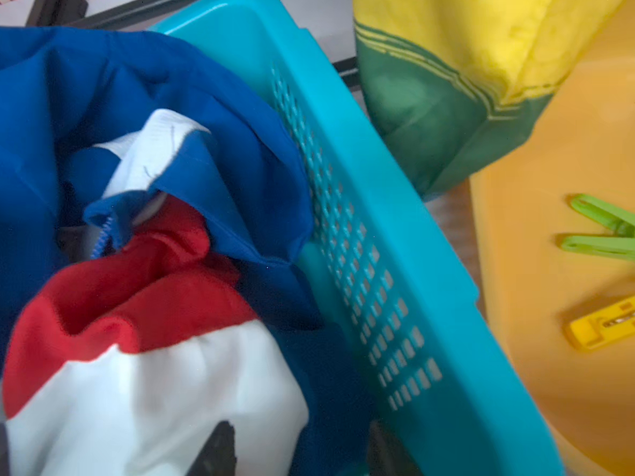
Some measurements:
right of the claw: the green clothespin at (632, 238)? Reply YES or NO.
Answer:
YES
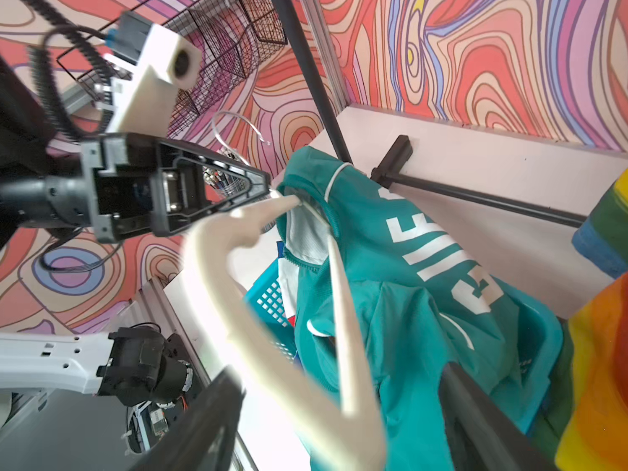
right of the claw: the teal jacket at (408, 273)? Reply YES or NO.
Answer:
YES
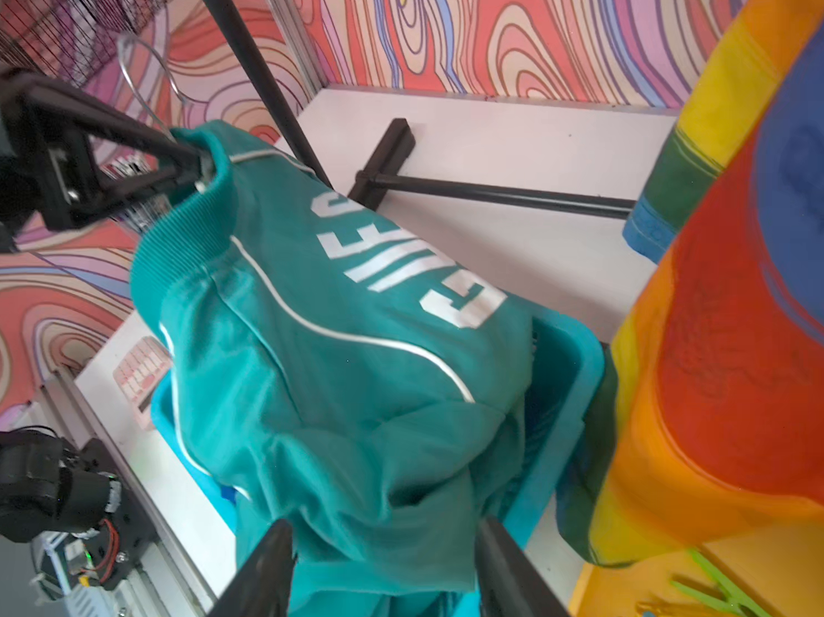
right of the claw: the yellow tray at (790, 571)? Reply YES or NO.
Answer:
YES
